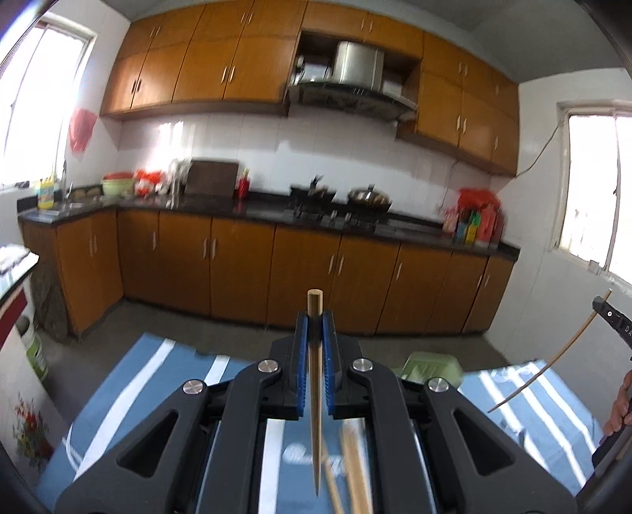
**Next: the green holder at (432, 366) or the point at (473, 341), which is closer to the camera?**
The green holder at (432, 366) sits closer.

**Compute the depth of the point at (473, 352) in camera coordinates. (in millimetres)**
Roughly 1541 millimetres.

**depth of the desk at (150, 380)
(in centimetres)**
That's 33.3 centimetres.

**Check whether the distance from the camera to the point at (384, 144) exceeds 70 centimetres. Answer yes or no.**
Yes.

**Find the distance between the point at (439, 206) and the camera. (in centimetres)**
Depth: 194.9 centimetres.

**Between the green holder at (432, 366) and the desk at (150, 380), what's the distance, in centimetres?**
Looks like 50.6 centimetres.

